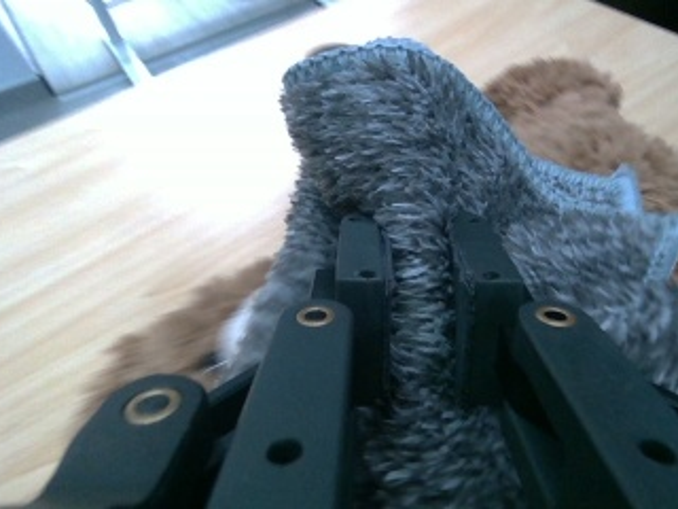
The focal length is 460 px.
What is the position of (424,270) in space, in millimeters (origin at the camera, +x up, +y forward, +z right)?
(-3, 98, 19)

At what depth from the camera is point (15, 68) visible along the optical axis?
147.5 cm

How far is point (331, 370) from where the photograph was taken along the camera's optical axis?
64 millimetres

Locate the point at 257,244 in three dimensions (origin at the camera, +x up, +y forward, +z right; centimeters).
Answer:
(0.6, 29.0, -5.0)

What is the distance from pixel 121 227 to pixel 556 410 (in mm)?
304

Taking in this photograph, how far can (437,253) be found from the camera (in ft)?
0.325

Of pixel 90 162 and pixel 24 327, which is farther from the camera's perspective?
pixel 90 162

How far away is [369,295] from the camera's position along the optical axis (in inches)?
3.30

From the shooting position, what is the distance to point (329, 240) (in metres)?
0.118

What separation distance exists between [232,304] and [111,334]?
6.8cm

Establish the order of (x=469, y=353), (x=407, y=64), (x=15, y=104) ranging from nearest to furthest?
(x=469, y=353), (x=407, y=64), (x=15, y=104)

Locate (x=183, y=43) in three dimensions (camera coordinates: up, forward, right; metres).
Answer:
(0.744, 1.662, -0.545)

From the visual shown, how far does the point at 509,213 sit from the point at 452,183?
2.3cm

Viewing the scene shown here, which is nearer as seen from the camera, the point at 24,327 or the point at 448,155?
the point at 448,155

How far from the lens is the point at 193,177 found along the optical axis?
0.332 m

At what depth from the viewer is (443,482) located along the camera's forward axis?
8.8 centimetres

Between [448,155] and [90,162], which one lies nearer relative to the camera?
[448,155]

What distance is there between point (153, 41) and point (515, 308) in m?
1.908

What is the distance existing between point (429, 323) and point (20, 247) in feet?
1.015

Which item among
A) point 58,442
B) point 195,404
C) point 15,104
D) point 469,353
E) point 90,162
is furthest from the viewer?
point 15,104

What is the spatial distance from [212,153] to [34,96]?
148.7 centimetres

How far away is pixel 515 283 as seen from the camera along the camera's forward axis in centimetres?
8.0

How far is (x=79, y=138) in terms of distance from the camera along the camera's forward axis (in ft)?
1.217
